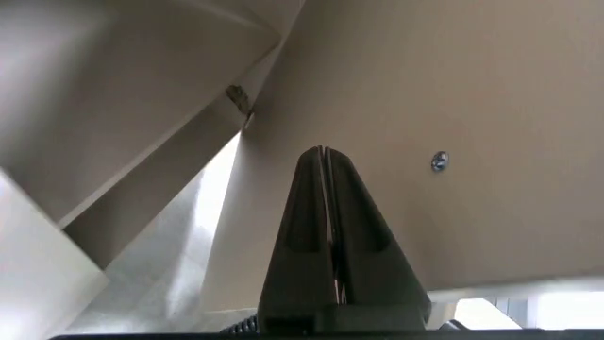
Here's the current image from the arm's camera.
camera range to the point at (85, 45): 24.9 centimetres.
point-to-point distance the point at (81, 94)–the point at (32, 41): 5.4 centimetres.
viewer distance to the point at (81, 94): 23.2 centimetres.
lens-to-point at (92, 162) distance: 22.2 centimetres.
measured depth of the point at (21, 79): 21.5 centimetres.
